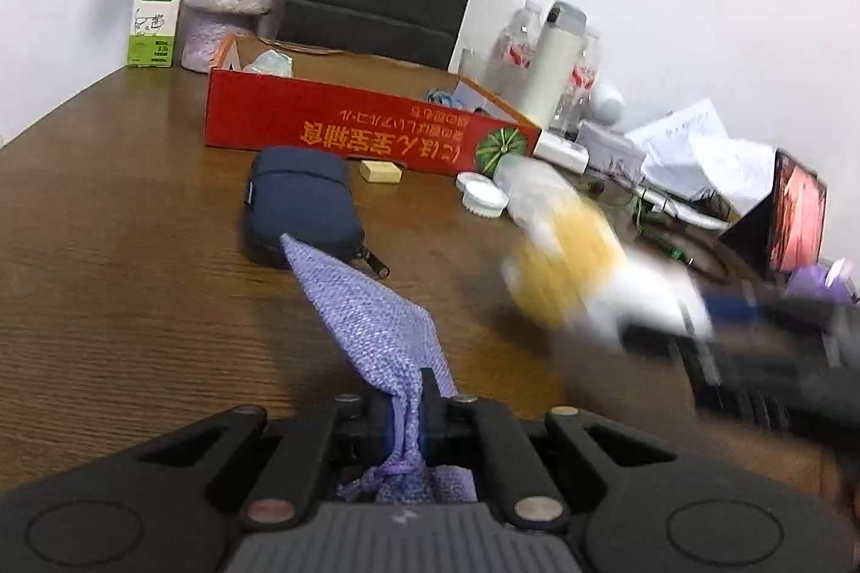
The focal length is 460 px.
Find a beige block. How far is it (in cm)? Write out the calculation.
Location: (382, 171)
Opposite edges: (359, 171), (401, 173)
Size in the image = √((401 - 359)² + (173 - 171)²) = 42 px
True size ≈ 3.7 cm
Depth = focal length × true size / size in the image = 460 × 3.7 / 42 = 40.5 cm
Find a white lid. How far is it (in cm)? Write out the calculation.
Location: (482, 201)
Opposite edges: (465, 189), (504, 208)
Size in the image = √((504 - 465)² + (208 - 189)²) = 43 px
True size ≈ 3.8 cm
Depth = focal length × true size / size in the image = 460 × 3.8 / 43 = 40.7 cm
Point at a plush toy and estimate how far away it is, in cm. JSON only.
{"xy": [570, 253], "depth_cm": 23.2}
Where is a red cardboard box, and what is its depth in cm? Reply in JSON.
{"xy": [362, 133], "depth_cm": 40.6}
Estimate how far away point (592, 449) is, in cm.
7.6
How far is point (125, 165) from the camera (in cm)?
31.5
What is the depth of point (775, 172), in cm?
49.6
